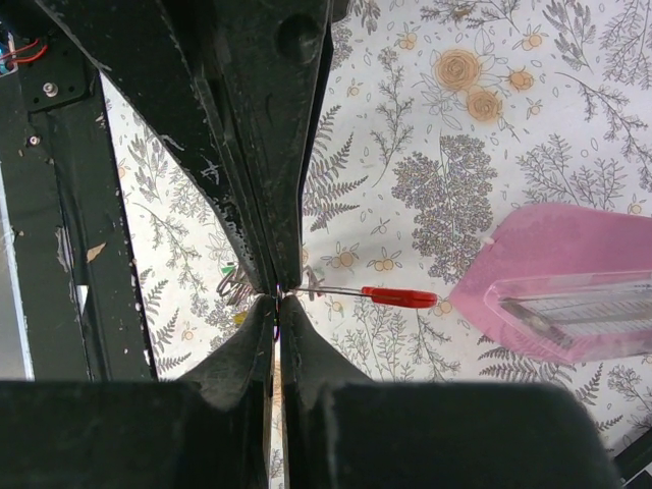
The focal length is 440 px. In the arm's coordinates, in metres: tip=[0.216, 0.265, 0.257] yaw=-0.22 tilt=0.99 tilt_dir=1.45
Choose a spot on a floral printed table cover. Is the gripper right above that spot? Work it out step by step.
Floral printed table cover: pixel (508, 104)
Where the gripper would land: (321, 300)
Gap right in the image ≈ 0.168 m
Gap up in the image ≈ 0.173 m
Image right, in the arm's axes = (cos(yaw), sin(yaw)) = (cos(-0.22), sin(-0.22)) = (0.976, -0.218)
Image up, in the arm's axes = (-sin(yaw), cos(yaw)) = (0.218, 0.976)
Move = gap right × image right + gap up × image up = 0.168 × (0.976, -0.218) + 0.173 × (0.218, 0.976) = (0.202, 0.132) m
Target = tip + move = (0.216, 0.265) + (0.202, 0.132) = (0.418, 0.397) m
Length of the move = √(0.202² + 0.132²) = 0.241 m
Lined up (within 0.02 m)? 0.241 ≥ 0.02, so no
